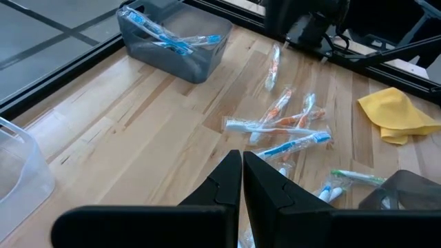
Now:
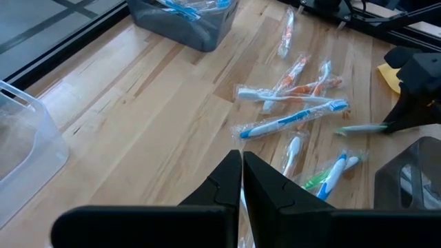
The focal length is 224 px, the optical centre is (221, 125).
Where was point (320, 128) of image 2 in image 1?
[305, 159]
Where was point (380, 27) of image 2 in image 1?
[359, 63]
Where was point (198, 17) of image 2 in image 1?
[189, 51]
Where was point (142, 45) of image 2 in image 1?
[136, 75]
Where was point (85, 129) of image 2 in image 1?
[73, 159]
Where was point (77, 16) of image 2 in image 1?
[72, 41]
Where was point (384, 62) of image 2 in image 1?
[363, 95]
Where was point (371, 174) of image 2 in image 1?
[355, 205]
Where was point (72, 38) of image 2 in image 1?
[66, 68]
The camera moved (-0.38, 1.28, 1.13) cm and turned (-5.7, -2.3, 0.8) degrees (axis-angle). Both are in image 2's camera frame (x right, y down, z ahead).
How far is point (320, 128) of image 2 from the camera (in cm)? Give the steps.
Same point in image 1: (305, 159)
Lens distortion: small
Corrected for the turn = (305, 159) rotated by (5.7, 2.3, -0.8) degrees = (315, 136)
Disparity in y = 136 - 128 = 8 px, too small to triangulate
Estimated depth ≈ 35.9 cm
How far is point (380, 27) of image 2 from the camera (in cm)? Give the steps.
Same point in image 1: (359, 63)
Lens distortion: small
Corrected for the turn = (359, 63) rotated by (5.7, 2.3, -0.8) degrees = (376, 34)
Disparity in y = 34 - 27 = 7 px, too small to triangulate
Estimated depth ≈ 52.8 cm
